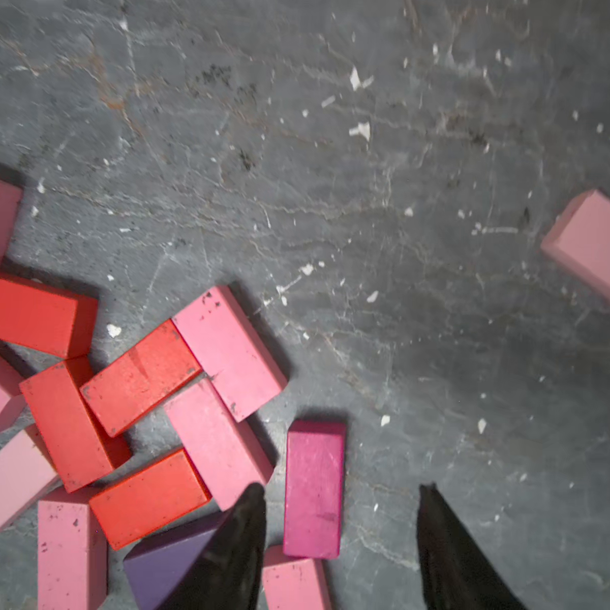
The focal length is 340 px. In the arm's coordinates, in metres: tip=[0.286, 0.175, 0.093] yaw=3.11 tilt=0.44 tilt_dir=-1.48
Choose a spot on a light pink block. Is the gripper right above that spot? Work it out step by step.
Light pink block: at (599, 242)
Going straight down, the gripper lands at: (356, 402)
Offset right in the image ~ 0.113 m
Offset up in the image ~ 0.078 m
Image right, in the arm's axes = (cos(yaw), sin(yaw)) = (cos(3.11), sin(3.11)) = (-1.000, 0.032)
Image up, in the arm's axes = (-sin(yaw), cos(yaw)) = (-0.032, -1.000)
Move = offset right * image right + offset up * image up = 0.113 * (-1.000, 0.032) + 0.078 * (-0.032, -1.000) = (-0.115, -0.074) m
New position = tip + move = (0.286, 0.175) + (-0.115, -0.074) = (0.171, 0.101) m
Distance to move = sqrt((-0.115)**2 + (-0.074)**2) = 0.137 m
Lined up (within 0.02 m)? 0.137 >= 0.02, so no
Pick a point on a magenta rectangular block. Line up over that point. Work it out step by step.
Magenta rectangular block: at (317, 439)
Going straight down, the gripper lands at: (356, 402)
Offset right in the image ~ -0.019 m
Offset up in the image ~ -0.014 m
Image right, in the arm's axes = (cos(yaw), sin(yaw)) = (cos(3.11), sin(3.11)) = (-1.000, 0.032)
Image up, in the arm's axes = (-sin(yaw), cos(yaw)) = (-0.032, -1.000)
Move = offset right * image right + offset up * image up = -0.019 * (-1.000, 0.032) + (-0.014) * (-0.032, -1.000) = (0.019, 0.013) m
New position = tip + move = (0.286, 0.175) + (0.019, 0.013) = (0.305, 0.188) m
Distance to move = sqrt(0.019**2 + 0.013**2) = 0.023 m
Lined up before moving (within 0.02 m)? 0.023 >= 0.02, so no
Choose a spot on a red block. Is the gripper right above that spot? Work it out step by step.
Red block: at (87, 454)
Going straight down, the gripper lands at: (356, 402)
Offset right in the image ~ -0.141 m
Offset up in the image ~ -0.025 m
Image right, in the arm's axes = (cos(yaw), sin(yaw)) = (cos(3.11), sin(3.11)) = (-1.000, 0.032)
Image up, in the arm's axes = (-sin(yaw), cos(yaw)) = (-0.032, -1.000)
Move = offset right * image right + offset up * image up = -0.141 * (-1.000, 0.032) + (-0.025) * (-0.032, -1.000) = (0.142, 0.020) m
New position = tip + move = (0.286, 0.175) + (0.142, 0.020) = (0.428, 0.195) m
Distance to move = sqrt(0.142**2 + 0.020**2) = 0.143 m
Lined up (within 0.02 m)? 0.143 >= 0.02, so no
